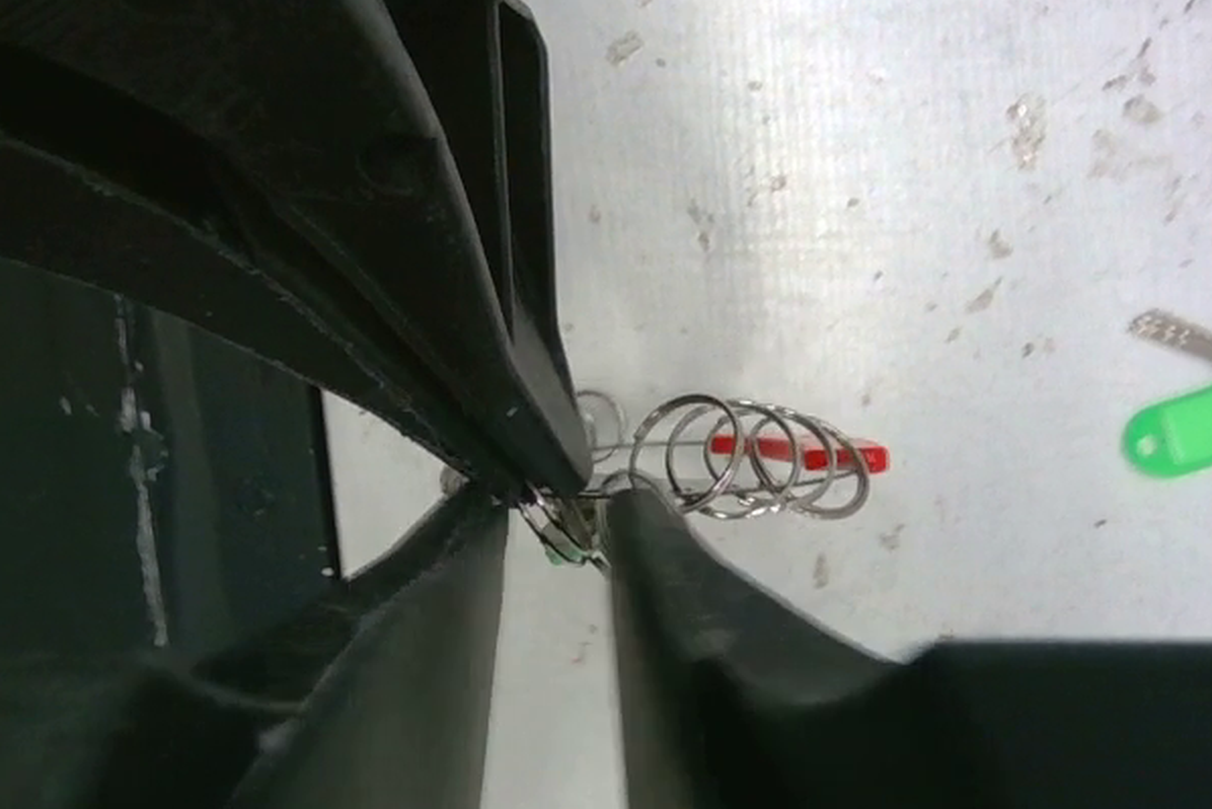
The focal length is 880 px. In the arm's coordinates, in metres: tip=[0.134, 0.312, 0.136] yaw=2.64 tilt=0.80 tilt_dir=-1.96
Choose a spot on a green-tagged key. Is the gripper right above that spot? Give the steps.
Green-tagged key: at (1200, 428)
Spot straight below the gripper: (553, 503)
Gap right in the image ≈ 0.178 m
Gap up in the image ≈ 0.000 m
Image right, in the arm's axes = (cos(yaw), sin(yaw)) = (cos(2.64), sin(2.64)) = (-0.877, 0.481)
Image up, in the arm's axes = (-sin(yaw), cos(yaw)) = (-0.481, -0.877)
Move = gap right × image right + gap up × image up = 0.178 × (-0.877, 0.481) + 0.000 × (-0.481, -0.877) = (-0.156, 0.086) m
Goal = tip + move = (0.134, 0.312) + (-0.156, 0.086) = (-0.022, 0.398) m
Distance to move = √((-0.156)² + 0.086²) = 0.178 m
Lined up (within 0.02 m)? 0.178 ≥ 0.02, so no
